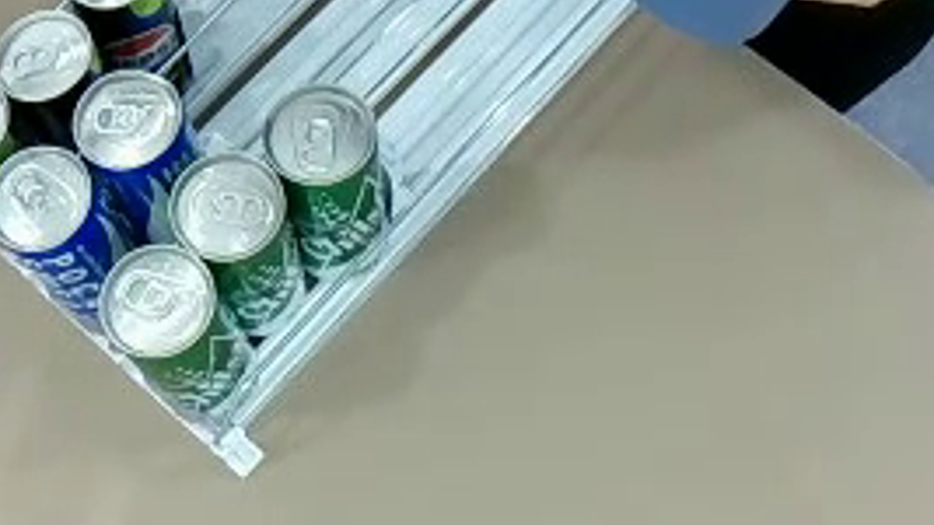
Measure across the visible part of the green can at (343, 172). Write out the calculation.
Real span ≈ 4.4 cm
Opposite edges: (285, 191), (379, 162)
Span in the image = √((379 - 285)² + (191 - 162)²) = 98 px
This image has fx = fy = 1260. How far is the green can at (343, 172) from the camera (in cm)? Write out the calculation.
Distance from the camera = focal length × real span / span in the image = 1260 × 4.4 / 98 = 56.6 cm
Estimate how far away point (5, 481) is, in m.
0.665
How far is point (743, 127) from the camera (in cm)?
69.7
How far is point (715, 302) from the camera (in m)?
0.667
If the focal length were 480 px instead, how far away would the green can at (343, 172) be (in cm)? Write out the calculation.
Distance from the camera = focal length × real span / span in the image = 480 × 4.4 / 98 = 21.6 cm
